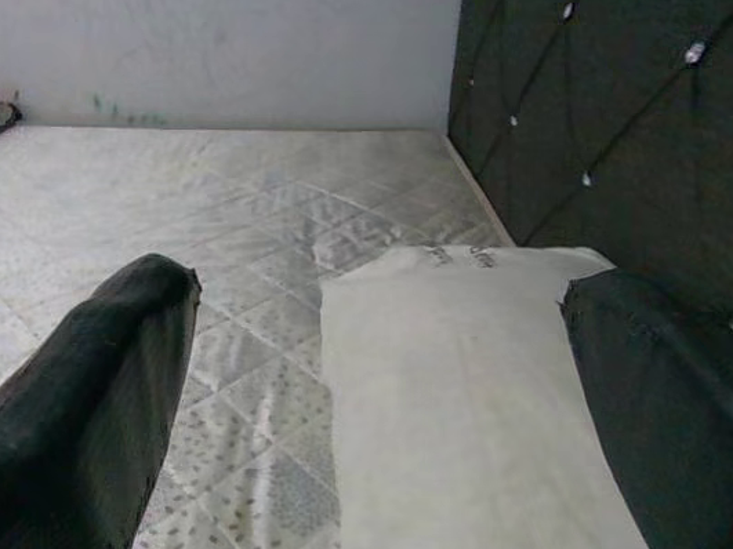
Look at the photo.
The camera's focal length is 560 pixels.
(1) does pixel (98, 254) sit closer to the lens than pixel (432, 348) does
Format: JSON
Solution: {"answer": false}
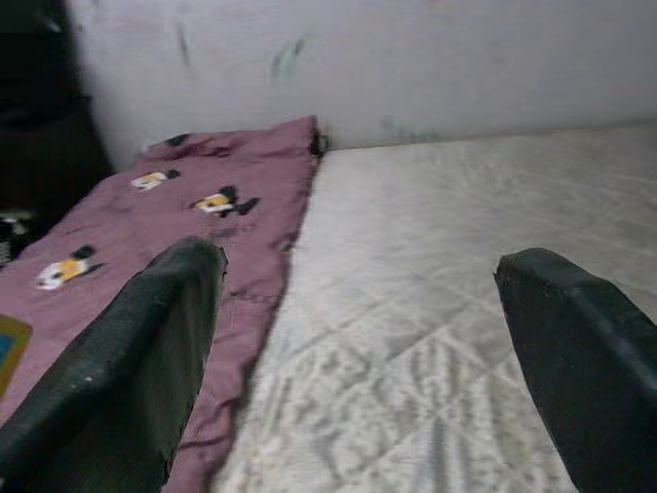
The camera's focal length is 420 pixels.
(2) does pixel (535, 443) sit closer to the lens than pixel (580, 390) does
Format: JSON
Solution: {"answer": false}
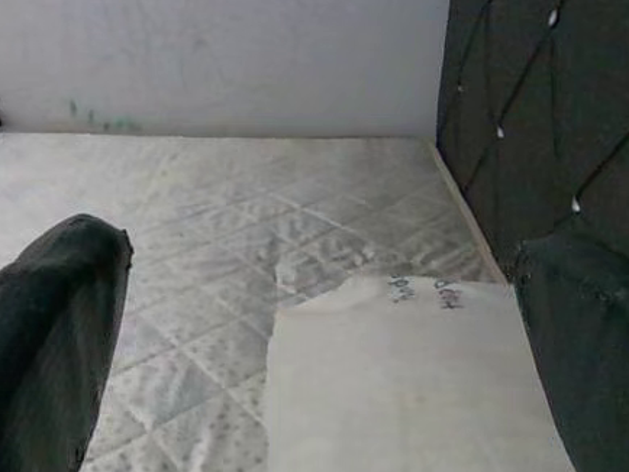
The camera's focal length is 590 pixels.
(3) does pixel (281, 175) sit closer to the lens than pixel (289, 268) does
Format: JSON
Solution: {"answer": false}
